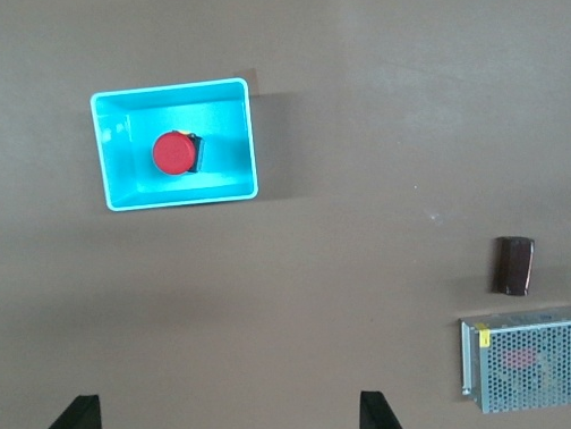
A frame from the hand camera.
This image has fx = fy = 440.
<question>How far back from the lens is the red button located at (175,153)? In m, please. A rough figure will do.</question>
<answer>0.39</answer>
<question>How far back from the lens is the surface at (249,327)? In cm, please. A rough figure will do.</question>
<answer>50</answer>
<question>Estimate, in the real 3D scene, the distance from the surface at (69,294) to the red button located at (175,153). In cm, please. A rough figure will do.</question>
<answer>23</answer>
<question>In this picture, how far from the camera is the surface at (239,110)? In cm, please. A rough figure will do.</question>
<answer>47</answer>
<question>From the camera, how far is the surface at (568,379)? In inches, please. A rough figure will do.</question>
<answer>19</answer>
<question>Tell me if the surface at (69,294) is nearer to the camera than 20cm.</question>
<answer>No</answer>
